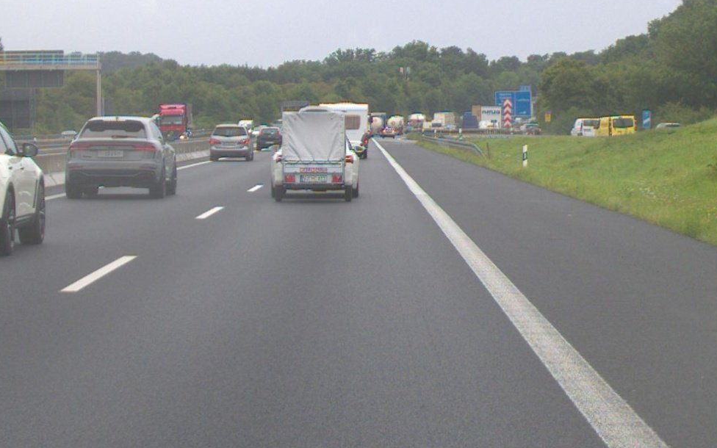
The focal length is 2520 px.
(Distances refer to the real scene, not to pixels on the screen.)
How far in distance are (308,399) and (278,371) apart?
1631 mm

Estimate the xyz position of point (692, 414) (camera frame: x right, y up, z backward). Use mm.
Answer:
(1759, -997, -13287)

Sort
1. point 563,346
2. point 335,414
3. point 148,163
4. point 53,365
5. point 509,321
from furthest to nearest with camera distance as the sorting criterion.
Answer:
1. point 148,163
2. point 509,321
3. point 563,346
4. point 53,365
5. point 335,414

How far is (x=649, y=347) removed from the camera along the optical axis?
1737 centimetres

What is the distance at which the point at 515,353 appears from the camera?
55.0 ft

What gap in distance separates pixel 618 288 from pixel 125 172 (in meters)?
28.4

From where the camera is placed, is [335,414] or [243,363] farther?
[243,363]

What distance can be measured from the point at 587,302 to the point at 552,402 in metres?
7.75

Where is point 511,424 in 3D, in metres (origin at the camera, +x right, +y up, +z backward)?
(0.79, -1.02, -12.94)

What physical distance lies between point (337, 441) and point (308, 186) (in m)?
38.0

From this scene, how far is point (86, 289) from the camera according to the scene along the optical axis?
74.4 feet

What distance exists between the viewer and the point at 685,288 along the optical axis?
2342cm

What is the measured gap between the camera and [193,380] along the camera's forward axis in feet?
48.7

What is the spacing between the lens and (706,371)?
51.5 feet

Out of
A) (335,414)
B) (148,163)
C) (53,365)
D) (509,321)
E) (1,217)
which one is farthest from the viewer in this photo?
(148,163)

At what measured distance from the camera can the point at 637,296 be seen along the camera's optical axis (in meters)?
22.4

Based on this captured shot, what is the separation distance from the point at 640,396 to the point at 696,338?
4.08 meters

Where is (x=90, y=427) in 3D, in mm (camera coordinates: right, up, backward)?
(-1348, -1016, -12700)

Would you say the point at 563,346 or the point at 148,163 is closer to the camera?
the point at 563,346

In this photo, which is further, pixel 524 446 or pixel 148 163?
pixel 148 163

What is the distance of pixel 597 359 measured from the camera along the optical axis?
1638cm

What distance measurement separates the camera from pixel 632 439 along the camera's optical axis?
39.9ft

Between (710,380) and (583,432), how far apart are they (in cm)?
266
